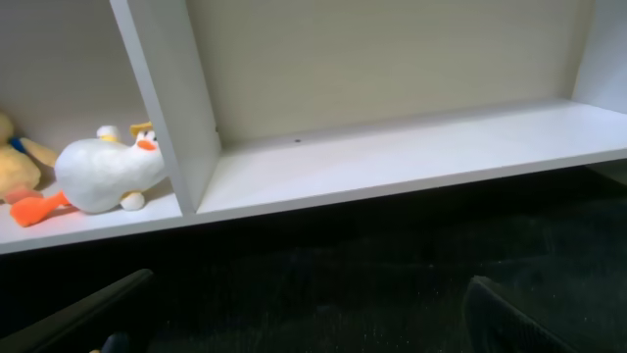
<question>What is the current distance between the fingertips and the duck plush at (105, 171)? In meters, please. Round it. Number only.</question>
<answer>0.28</answer>
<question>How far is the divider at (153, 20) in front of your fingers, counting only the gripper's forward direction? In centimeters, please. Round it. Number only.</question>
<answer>22</answer>
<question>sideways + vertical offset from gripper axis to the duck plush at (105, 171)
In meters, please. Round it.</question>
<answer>left: 0.20 and down: 0.06</answer>
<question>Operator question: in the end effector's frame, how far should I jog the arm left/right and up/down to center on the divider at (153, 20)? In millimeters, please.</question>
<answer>left: 136 and up: 65</answer>
